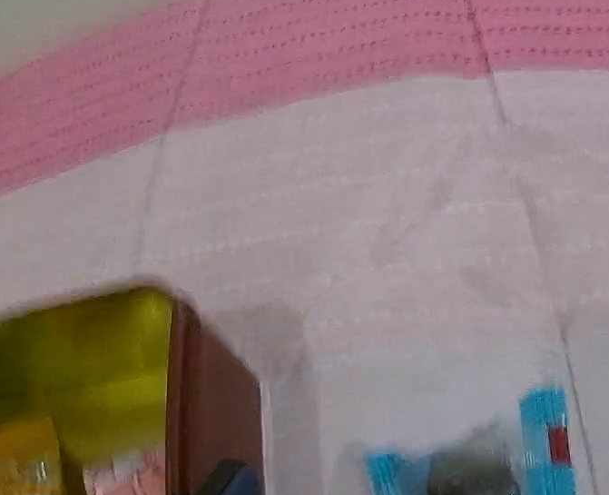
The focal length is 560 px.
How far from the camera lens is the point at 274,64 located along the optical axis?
27.9 cm

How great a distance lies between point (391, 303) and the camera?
6.83 inches

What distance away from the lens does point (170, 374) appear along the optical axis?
0.411 feet

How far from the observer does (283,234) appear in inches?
8.08

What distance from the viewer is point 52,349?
0.171 meters

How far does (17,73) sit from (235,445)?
0.397m

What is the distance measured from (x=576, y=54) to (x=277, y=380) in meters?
0.190

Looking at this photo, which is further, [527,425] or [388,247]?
[388,247]

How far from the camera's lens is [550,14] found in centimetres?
24.5

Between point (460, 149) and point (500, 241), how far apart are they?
46 mm

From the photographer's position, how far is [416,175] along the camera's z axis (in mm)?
203

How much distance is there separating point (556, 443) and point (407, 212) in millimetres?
102

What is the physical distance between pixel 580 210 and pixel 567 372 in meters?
0.061

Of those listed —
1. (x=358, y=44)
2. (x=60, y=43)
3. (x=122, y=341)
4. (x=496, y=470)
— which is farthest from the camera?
(x=60, y=43)

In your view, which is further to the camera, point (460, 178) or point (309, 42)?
point (309, 42)

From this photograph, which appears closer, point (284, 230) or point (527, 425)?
point (527, 425)

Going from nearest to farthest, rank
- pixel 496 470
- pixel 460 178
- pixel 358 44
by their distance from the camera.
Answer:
pixel 496 470 < pixel 460 178 < pixel 358 44

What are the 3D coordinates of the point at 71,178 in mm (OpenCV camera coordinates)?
(-126, -38, 279)

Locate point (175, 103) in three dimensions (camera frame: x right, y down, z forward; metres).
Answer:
(-0.070, -0.075, 0.284)

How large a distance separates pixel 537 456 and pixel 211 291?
128mm

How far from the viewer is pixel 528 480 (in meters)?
0.108

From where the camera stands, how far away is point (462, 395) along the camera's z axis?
5.84 inches

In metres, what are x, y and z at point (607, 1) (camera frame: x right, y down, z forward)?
(0.149, -0.136, 0.243)
